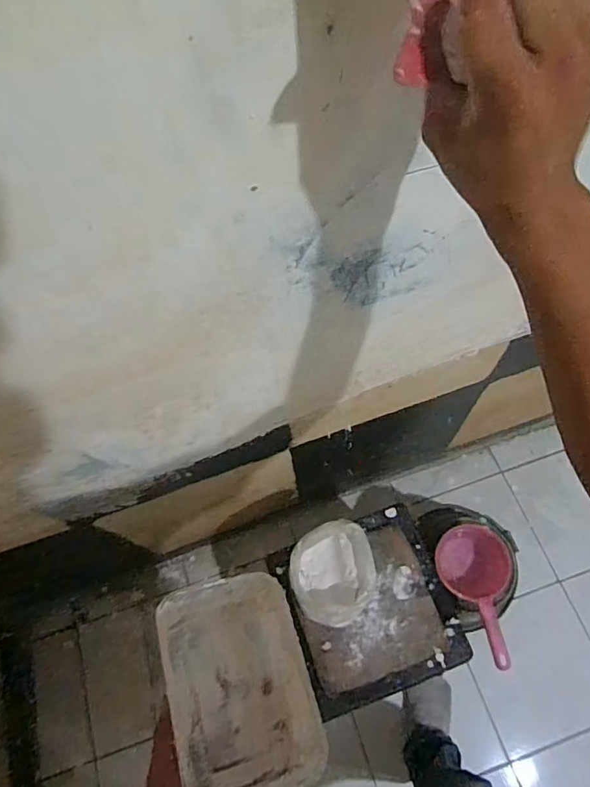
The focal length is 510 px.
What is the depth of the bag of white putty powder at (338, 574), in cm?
90.7
